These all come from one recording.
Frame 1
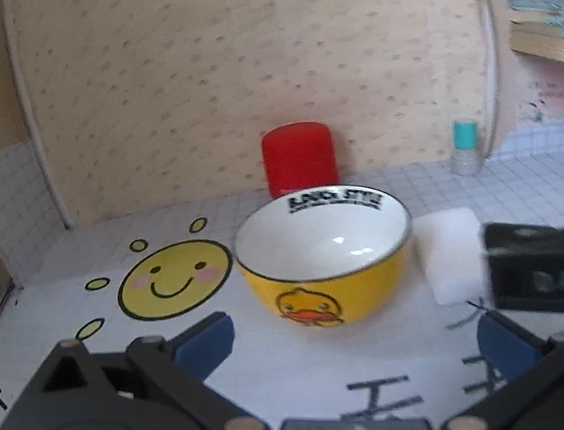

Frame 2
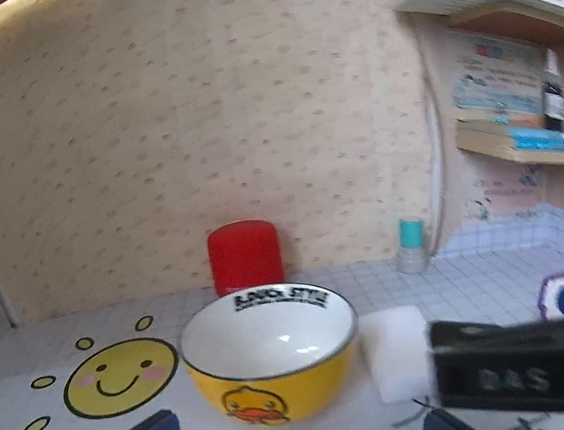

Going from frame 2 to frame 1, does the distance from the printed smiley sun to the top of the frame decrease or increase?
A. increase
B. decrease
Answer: B. decrease
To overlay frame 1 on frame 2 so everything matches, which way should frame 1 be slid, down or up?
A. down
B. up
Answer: A. down
